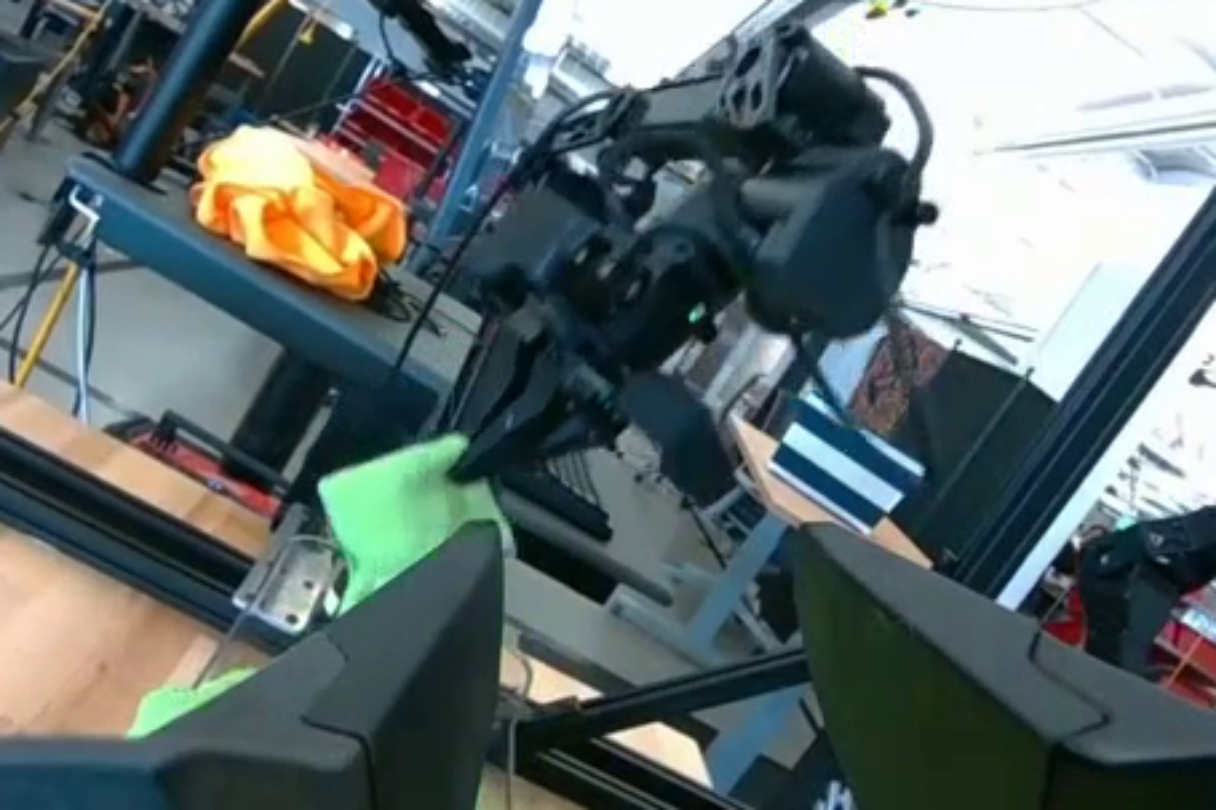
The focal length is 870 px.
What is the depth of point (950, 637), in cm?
7.3
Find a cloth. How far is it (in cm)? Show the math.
Pixel: (319, 225)
Edges: (201, 155), (383, 263)
Apparent size = sqrt((383 - 201)^2 + (263 - 155)^2) = 212 px
Real size ≈ 21.9 cm
Depth = focal length * real size / apparent size = 870 * 21.9 / 212 = 89.9 cm
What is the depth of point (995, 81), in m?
4.056
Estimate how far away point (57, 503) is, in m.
0.570
